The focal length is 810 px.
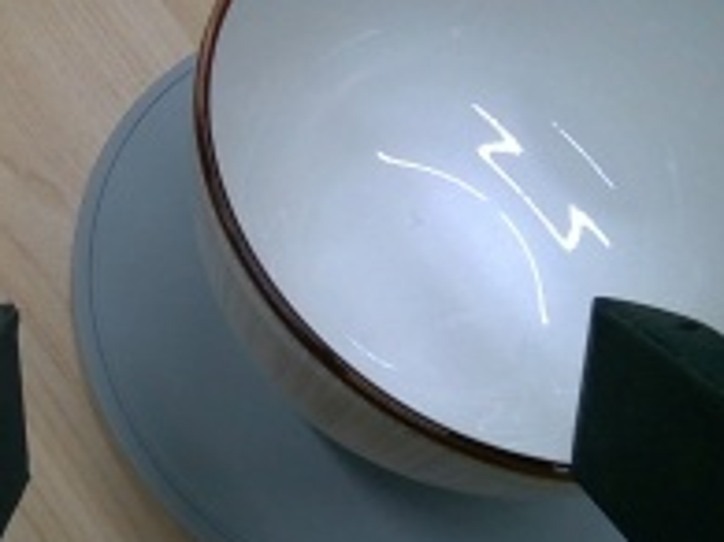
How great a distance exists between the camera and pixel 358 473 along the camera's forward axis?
0.17m

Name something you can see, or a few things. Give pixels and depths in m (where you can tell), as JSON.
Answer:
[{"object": "bowl", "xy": [532, 183]}, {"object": "saucer", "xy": [194, 462], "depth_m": 0.162}]

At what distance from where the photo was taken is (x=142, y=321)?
0.562 ft

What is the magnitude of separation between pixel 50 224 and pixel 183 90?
0.05 m

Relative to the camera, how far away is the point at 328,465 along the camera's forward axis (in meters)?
0.17

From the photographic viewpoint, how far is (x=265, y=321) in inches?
4.54

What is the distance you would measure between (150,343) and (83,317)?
1.6 cm

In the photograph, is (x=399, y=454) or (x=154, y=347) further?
(x=154, y=347)

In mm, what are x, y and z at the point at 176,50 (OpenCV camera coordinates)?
(-50, -59, 212)

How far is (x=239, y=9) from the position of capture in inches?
5.34

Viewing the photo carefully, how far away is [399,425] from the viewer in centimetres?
11.1

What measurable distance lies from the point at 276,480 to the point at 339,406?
0.06m

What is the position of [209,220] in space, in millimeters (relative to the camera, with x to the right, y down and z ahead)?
(-23, -8, 120)

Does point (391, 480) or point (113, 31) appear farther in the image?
point (113, 31)

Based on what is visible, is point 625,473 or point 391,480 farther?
point 391,480

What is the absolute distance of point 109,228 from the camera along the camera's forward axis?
17.8cm

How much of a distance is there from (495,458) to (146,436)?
0.08 meters

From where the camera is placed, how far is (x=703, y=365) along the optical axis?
3.30 inches
